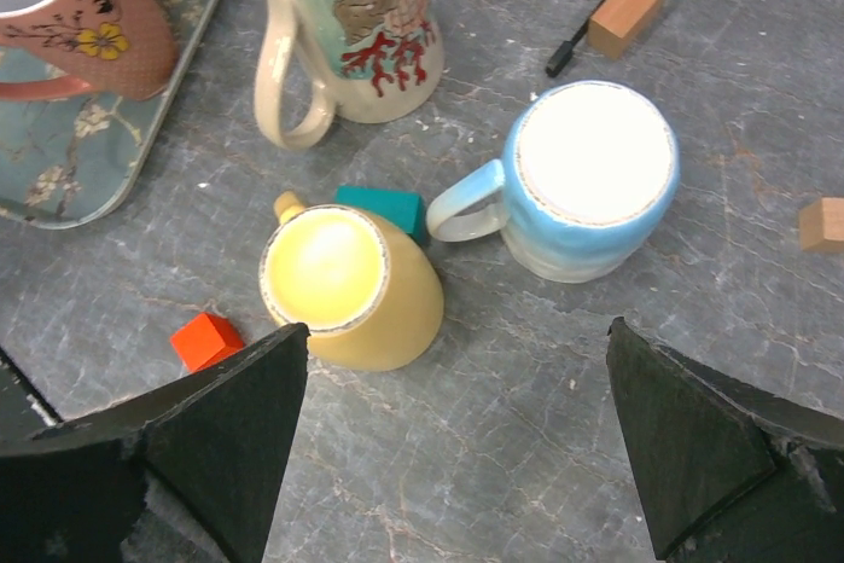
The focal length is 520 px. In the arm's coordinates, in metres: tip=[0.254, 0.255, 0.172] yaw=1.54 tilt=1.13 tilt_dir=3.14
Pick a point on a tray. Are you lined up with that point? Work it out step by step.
Tray: at (47, 155)
Spot straight below the gripper: (476, 370)
Offset right in the image ≈ -0.290 m
Offset up in the image ≈ 0.144 m
Image right, in the arm's axes = (cos(yaw), sin(yaw)) = (cos(1.54), sin(1.54)) = (0.031, 1.000)
Image up, in the arm's axes = (-sin(yaw), cos(yaw)) = (-1.000, 0.031)
Move = offset right × image right + offset up × image up = -0.290 × (0.031, 1.000) + 0.144 × (-1.000, 0.031) = (-0.153, -0.286) m
New position = tip + move = (0.254, 0.255) + (-0.153, -0.286) = (0.101, -0.031) m
Length of the move = √((-0.153)² + (-0.286)²) = 0.324 m
Lined up (within 0.02 m)? 0.324 ≥ 0.02, so no
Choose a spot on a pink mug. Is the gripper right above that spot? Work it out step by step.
Pink mug: at (93, 28)
Spot straight below the gripper: (476, 370)
Offset right in the image ≈ -0.199 m
Offset up in the image ≈ 0.175 m
Image right, in the arm's axes = (cos(yaw), sin(yaw)) = (cos(1.54), sin(1.54)) = (0.031, 1.000)
Image up, in the arm's axes = (-sin(yaw), cos(yaw)) = (-1.000, 0.031)
Move = offset right × image right + offset up × image up = -0.199 × (0.031, 1.000) + 0.175 × (-1.000, 0.031) = (-0.181, -0.194) m
New position = tip + move = (0.254, 0.255) + (-0.181, -0.194) = (0.073, 0.061) m
Length of the move = √((-0.181)² + (-0.194)²) = 0.265 m
Lined up (within 0.02 m)? 0.265 ≥ 0.02, so no
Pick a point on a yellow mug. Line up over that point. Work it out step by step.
Yellow mug: at (349, 282)
Spot straight below the gripper: (476, 370)
Offset right in the image ≈ -0.049 m
Offset up in the image ≈ 0.030 m
Image right, in the arm's axes = (cos(yaw), sin(yaw)) = (cos(1.54), sin(1.54)) = (0.031, 1.000)
Image up, in the arm's axes = (-sin(yaw), cos(yaw)) = (-1.000, 0.031)
Move = offset right × image right + offset up × image up = -0.049 × (0.031, 1.000) + 0.030 × (-1.000, 0.031) = (-0.032, -0.048) m
New position = tip + move = (0.254, 0.255) + (-0.032, -0.048) = (0.222, 0.207) m
Length of the move = √((-0.032)² + (-0.048)²) = 0.058 m
Lined up to begin with (within 0.02 m)? 0.058 ≥ 0.02, so no
